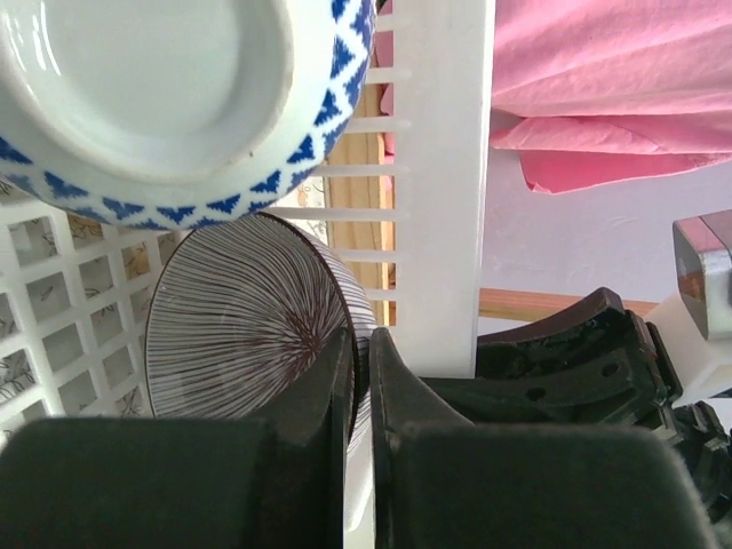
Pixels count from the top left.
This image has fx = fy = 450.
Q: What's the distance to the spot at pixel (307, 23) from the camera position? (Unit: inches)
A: 3.3
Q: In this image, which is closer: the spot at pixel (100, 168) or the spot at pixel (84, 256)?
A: spot at pixel (100, 168)
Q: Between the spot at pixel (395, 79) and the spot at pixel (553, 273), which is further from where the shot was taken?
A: spot at pixel (553, 273)
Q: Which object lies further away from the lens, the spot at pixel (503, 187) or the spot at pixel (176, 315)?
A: spot at pixel (503, 187)
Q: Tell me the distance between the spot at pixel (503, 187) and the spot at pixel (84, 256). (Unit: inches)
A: 21.5
